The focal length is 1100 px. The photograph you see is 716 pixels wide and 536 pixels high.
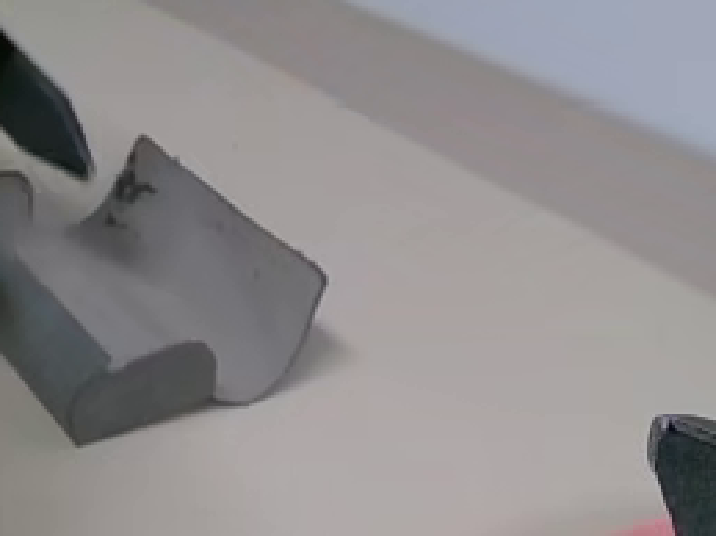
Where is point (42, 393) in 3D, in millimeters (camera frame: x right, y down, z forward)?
(-107, 42, 363)

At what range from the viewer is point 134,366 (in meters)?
0.351

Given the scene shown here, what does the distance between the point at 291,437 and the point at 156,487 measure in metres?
0.059

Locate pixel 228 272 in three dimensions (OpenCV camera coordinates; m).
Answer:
(-0.052, 0.002, 0.440)

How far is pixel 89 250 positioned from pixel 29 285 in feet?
0.301

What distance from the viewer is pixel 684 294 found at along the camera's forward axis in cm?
56.1

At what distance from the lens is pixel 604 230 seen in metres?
0.620

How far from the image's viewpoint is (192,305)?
1.461 ft

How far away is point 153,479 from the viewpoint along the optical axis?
0.343 metres

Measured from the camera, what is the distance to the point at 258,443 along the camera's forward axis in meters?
0.374

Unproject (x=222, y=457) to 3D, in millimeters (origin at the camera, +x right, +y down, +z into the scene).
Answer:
(-45, 64, 363)

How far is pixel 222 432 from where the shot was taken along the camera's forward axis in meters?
0.374

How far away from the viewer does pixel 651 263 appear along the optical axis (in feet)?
1.926

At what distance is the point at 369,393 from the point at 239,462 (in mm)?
72

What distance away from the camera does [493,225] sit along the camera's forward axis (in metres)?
0.589

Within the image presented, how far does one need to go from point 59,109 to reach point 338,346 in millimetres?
144
